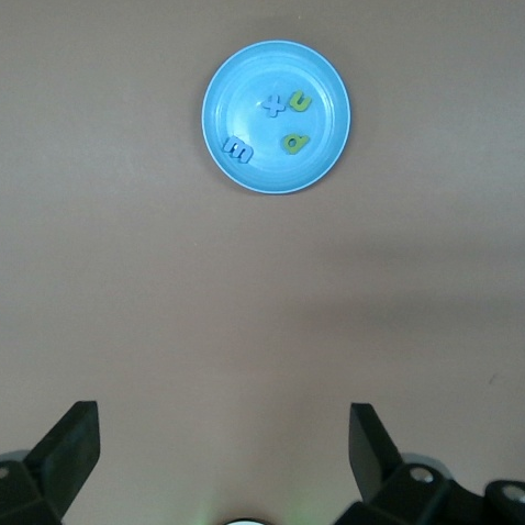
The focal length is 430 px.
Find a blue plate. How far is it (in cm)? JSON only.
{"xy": [275, 102], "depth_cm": 58.6}
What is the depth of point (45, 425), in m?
0.681
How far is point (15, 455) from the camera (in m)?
0.689
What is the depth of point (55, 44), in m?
0.585
